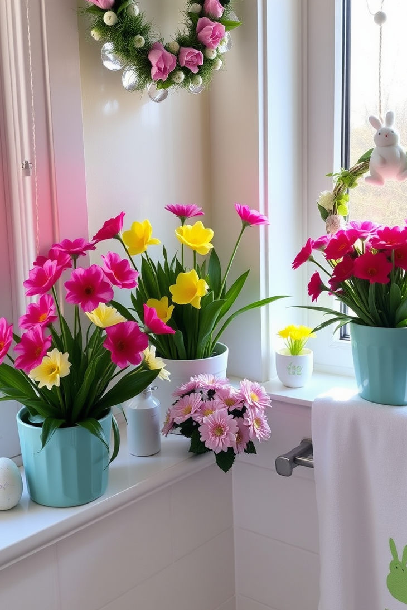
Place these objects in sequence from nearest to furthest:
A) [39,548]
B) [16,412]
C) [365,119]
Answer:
[39,548], [16,412], [365,119]

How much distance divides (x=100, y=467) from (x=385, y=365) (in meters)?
0.52

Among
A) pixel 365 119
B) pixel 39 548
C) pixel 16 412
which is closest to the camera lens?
pixel 39 548

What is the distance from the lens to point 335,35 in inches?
57.6

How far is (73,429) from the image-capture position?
1046 mm

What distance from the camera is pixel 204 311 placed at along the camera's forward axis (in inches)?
50.6

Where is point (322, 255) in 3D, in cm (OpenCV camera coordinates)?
(27, -11, 154)

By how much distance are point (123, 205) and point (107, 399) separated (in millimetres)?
420

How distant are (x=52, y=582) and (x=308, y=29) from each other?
123 centimetres

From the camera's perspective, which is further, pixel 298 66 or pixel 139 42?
pixel 298 66

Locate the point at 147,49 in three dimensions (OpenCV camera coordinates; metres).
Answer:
(-0.10, -0.46, 1.21)

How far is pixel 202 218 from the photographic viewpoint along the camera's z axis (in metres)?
1.53

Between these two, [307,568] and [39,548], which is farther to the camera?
[307,568]

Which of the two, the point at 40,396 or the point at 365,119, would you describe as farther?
the point at 365,119

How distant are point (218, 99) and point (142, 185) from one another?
11.3 inches

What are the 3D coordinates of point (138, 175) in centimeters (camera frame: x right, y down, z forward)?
(-13, -26, 136)

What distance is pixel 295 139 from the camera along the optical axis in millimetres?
1523

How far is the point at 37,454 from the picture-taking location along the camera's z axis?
107 centimetres

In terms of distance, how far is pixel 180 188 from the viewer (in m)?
1.46

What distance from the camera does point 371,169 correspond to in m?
1.23

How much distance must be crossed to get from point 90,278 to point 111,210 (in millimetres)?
344

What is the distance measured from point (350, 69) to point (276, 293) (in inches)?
20.3

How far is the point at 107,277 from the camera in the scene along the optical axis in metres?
1.03
